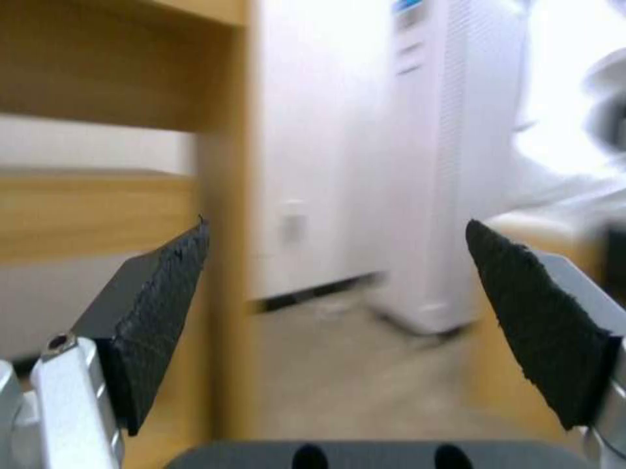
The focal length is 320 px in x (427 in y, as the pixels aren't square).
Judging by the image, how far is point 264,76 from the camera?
1.357 meters

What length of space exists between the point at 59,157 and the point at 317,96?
1028mm

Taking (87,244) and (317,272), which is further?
(317,272)

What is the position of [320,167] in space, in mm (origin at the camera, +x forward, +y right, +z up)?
(1574, 32, 248)

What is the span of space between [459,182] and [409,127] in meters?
0.243

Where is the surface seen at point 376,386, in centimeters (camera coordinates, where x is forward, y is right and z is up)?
(103.2, 20.4, -37.6)

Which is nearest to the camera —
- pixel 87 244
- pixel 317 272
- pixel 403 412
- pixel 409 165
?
pixel 87 244

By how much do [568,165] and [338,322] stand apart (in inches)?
61.37

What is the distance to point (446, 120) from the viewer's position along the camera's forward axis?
3.575ft

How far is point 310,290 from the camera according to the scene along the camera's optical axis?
1632 millimetres

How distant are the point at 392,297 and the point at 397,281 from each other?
2.51 inches

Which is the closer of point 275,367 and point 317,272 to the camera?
point 275,367

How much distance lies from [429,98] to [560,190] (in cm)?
130.9

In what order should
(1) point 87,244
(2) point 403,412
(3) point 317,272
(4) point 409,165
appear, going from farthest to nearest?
1. (3) point 317,272
2. (4) point 409,165
3. (2) point 403,412
4. (1) point 87,244

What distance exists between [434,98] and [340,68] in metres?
0.599

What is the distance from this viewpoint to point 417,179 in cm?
120.7

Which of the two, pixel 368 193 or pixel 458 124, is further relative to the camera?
pixel 368 193

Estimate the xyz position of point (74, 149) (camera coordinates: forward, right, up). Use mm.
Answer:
(1007, -768, 203)

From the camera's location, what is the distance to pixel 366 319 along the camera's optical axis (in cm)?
145.6

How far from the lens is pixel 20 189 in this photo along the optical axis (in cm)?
44.3

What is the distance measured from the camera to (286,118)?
1.441 metres

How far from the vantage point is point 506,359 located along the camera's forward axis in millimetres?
888

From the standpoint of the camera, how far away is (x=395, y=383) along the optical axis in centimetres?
104.9
